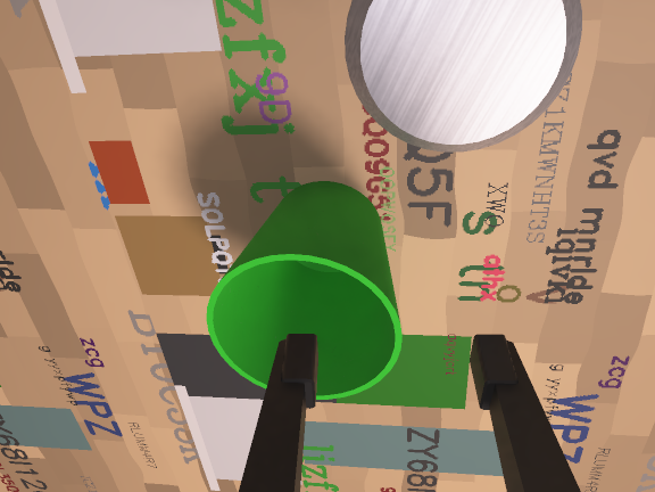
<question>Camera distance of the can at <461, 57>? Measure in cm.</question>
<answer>12.7 centimetres</answer>
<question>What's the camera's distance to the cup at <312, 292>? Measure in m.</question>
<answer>0.322 metres</answer>
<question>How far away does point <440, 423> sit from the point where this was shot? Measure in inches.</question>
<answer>15.9 inches</answer>
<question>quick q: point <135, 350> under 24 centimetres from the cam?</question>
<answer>nope</answer>
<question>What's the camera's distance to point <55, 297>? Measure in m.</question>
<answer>0.382 metres</answer>
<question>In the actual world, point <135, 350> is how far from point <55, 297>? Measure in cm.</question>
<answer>6.4 centimetres</answer>
